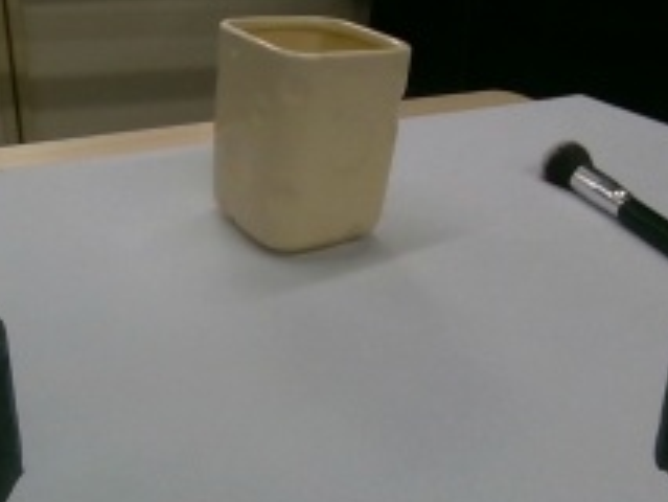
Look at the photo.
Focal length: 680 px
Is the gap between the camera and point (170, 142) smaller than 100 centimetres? yes
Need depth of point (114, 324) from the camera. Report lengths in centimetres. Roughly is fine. 30 centimetres
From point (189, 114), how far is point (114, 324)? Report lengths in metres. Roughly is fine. 1.54 metres
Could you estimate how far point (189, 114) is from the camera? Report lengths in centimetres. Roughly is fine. 176 centimetres
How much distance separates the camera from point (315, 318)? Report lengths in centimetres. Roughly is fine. 32 centimetres
